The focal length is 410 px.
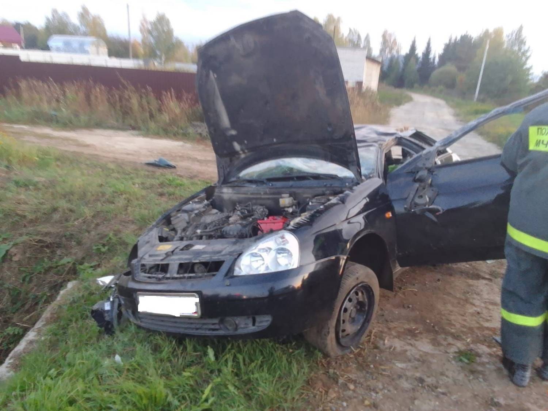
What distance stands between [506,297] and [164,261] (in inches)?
83.4

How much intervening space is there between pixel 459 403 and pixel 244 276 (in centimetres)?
140

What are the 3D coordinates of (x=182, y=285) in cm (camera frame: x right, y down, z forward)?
(-52, 46, 233)

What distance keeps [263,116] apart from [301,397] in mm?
2088

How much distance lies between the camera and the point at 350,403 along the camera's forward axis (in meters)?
2.28

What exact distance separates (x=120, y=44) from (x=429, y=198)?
60.1m

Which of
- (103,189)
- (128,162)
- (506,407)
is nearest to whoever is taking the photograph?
(506,407)

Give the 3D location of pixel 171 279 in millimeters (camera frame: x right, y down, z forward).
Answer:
(-611, 442, 2420)

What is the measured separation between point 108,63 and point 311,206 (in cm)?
3179

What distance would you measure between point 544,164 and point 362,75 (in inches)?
1262

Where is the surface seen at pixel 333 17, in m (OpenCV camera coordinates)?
(8.29, -26.24, 56.69)

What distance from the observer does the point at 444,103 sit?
4306 centimetres

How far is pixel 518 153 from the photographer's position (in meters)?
2.49

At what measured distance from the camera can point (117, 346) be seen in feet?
8.64

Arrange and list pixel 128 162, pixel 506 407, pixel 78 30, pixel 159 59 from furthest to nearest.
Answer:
1. pixel 78 30
2. pixel 159 59
3. pixel 128 162
4. pixel 506 407

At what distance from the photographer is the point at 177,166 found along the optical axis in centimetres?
855

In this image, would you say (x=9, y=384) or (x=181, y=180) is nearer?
(x=9, y=384)

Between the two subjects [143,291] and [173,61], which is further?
[173,61]

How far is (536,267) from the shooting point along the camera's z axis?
2.34m

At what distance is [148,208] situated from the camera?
5379mm

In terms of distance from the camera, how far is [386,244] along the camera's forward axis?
293cm

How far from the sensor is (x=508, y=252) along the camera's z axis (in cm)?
246

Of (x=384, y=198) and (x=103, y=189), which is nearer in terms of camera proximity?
(x=384, y=198)
